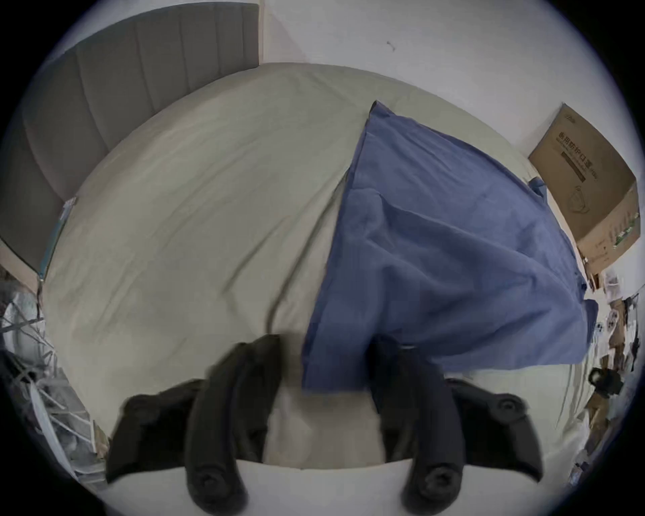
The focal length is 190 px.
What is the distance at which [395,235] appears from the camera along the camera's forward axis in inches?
5.61

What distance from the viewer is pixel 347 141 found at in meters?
0.195

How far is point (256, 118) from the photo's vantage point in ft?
0.702

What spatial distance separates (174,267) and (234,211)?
6.3 centimetres

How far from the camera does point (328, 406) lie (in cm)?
8.8

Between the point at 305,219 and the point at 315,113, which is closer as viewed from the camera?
the point at 305,219

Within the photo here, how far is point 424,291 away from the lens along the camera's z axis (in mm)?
127

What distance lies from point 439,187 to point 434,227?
0.228ft

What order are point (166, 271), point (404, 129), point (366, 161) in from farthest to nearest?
1. point (404, 129)
2. point (366, 161)
3. point (166, 271)

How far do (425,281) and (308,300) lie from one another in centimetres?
8.6

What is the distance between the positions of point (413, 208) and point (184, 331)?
0.199m

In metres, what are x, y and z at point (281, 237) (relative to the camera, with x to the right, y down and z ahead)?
(-0.028, -0.015, 0.130)

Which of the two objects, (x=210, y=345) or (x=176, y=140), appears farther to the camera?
(x=176, y=140)

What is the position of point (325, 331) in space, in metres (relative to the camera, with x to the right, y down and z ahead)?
(0.002, 0.041, 0.104)

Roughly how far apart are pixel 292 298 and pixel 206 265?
6.4cm

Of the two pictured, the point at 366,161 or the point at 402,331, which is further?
the point at 366,161

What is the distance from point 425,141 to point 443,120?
0.229 meters

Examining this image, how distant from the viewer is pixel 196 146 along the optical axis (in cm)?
18.0

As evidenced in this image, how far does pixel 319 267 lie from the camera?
123 millimetres

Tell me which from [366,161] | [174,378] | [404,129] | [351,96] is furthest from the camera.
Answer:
[351,96]

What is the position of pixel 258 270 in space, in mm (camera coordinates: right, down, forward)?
(-41, 8, 117)

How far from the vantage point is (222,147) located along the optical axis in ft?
0.582

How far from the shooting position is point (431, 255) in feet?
0.461
